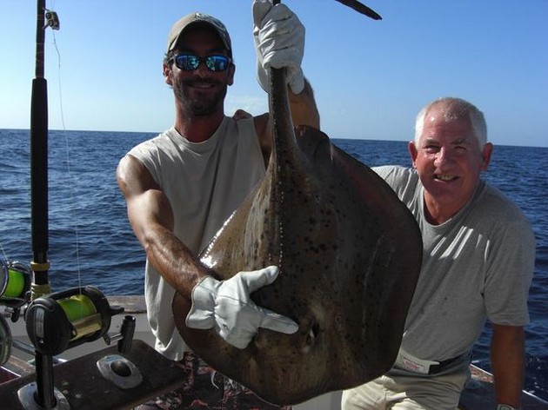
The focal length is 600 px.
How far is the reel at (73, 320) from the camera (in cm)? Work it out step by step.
Opposite edges: (31, 342), (122, 308)
Real span ≈ 19.4 cm
Span in pixels = √((122 − 31)² + (342 − 308)²) = 97 px
Depth = focal length × real span / span in pixels = 600 × 19.4 / 97 = 120.0 cm
